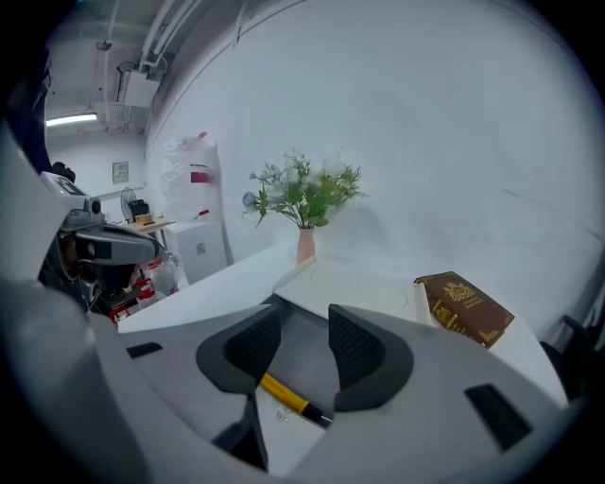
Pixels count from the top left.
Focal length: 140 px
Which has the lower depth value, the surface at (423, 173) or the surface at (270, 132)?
the surface at (423, 173)
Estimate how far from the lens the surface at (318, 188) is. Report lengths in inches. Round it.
13 inches
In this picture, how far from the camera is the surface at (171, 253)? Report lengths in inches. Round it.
28 inches
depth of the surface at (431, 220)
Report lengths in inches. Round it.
13 inches
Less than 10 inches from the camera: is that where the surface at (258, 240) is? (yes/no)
no
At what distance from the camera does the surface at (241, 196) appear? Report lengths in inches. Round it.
27 inches
